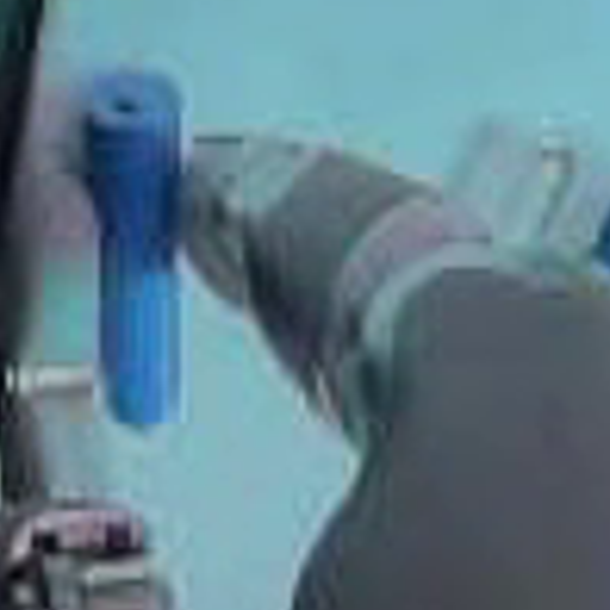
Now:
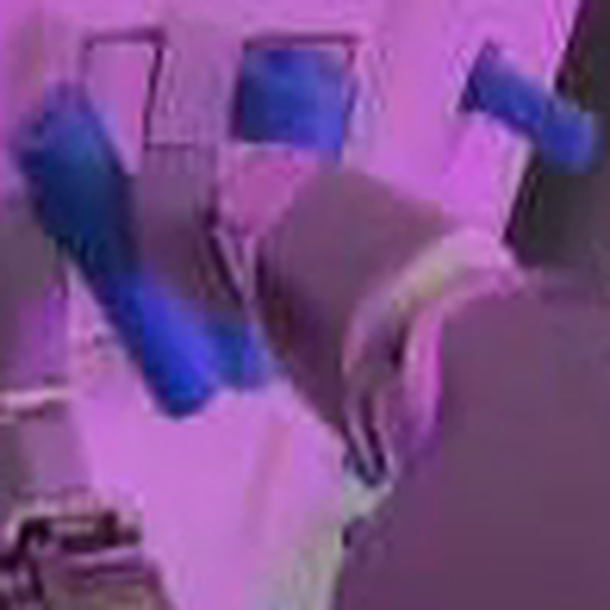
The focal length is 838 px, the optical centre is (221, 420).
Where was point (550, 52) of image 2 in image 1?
out of view
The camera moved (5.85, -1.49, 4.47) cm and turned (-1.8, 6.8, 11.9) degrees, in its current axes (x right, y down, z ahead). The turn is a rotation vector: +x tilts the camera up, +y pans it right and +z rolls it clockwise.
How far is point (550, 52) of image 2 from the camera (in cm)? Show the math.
In image 1: out of view, so can't triangulate
Depth by eye: about 31.9 cm
